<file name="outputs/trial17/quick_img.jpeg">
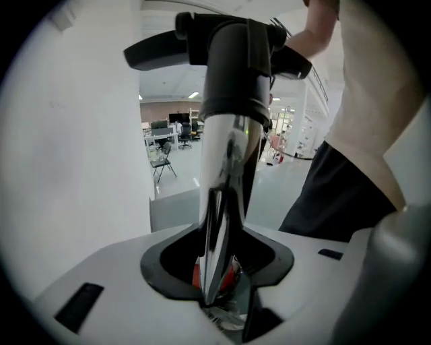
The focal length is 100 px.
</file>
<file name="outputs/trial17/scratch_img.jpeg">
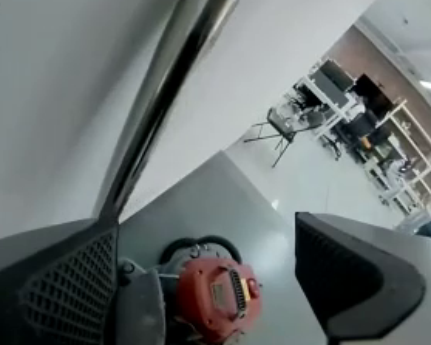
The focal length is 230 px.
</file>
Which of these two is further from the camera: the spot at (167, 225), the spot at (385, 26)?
spot at (385, 26)

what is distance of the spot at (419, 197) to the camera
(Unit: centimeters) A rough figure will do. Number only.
473

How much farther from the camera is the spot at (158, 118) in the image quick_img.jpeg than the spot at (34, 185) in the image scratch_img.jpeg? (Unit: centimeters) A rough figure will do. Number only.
492

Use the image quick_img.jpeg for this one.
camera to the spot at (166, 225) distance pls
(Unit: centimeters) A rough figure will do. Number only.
98

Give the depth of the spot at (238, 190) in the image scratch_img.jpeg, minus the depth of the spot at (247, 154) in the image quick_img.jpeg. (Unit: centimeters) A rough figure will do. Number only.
158

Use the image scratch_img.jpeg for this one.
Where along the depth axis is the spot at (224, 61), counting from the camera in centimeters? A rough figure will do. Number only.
27

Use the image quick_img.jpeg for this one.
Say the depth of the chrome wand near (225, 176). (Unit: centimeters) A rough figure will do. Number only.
7

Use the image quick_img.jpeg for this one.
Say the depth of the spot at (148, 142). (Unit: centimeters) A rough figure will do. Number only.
366

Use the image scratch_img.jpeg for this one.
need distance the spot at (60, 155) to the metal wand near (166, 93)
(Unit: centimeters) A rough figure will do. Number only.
11

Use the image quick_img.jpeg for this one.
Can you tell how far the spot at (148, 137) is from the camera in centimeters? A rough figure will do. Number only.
320

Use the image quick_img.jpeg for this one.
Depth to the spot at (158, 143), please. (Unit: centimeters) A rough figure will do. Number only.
411

